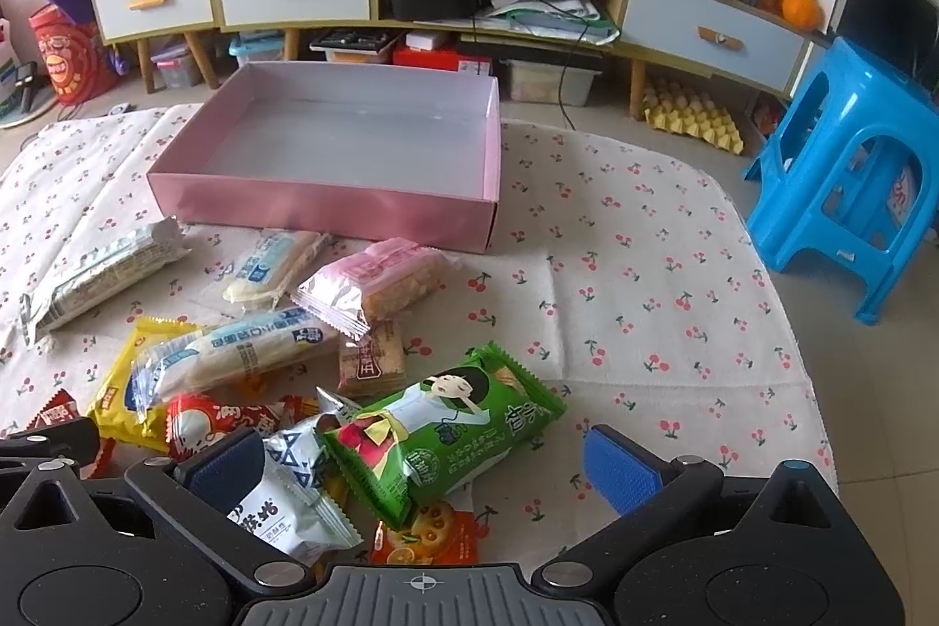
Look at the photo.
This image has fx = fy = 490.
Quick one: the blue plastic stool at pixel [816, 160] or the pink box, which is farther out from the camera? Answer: the blue plastic stool
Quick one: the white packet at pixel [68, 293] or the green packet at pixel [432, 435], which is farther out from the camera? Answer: the white packet
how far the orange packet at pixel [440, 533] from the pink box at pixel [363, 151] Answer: 311 mm
